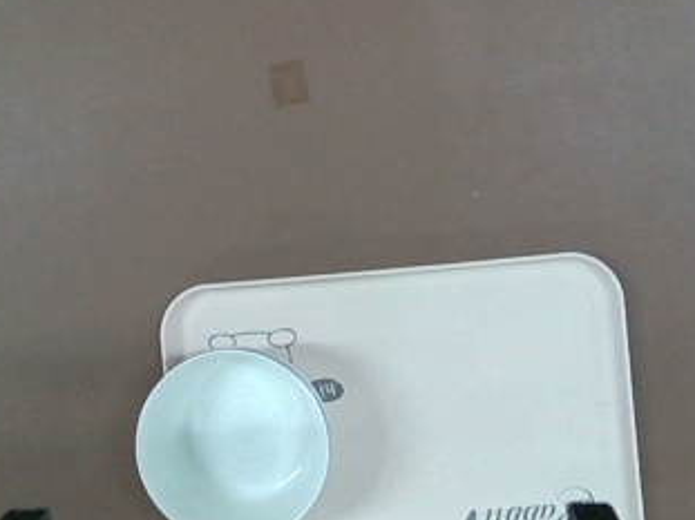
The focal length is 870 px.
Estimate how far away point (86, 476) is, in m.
0.591
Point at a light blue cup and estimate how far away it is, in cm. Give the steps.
Location: (231, 443)
Edge pixels: (137, 447), (327, 447)
Size in pixels = 327 − 137 = 190 px
Actual size ≈ 11.7 cm
Depth = focal length × actual size ÷ size in pixels = 870 × 11.7 ÷ 190 = 53.6 cm
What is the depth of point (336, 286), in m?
0.579
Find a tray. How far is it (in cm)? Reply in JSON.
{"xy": [474, 380], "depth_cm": 57.3}
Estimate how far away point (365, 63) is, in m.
0.579
